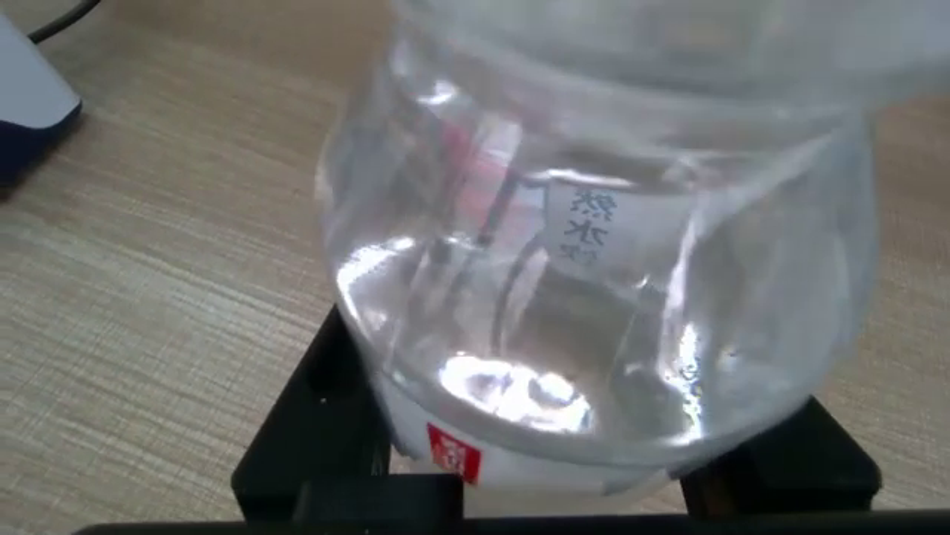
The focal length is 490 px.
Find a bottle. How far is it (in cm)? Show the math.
Pixel: (595, 173)
Edge pixels: (325, 247), (875, 247)
Apparent size = 875 − 325 = 550 px
Real size ≈ 25.9 cm
Distance from the camera = focal length × real size / apparent size = 490 × 25.9 / 550 = 23.1 cm
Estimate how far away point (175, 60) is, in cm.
24.8
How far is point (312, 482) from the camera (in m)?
0.067
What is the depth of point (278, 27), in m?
0.264
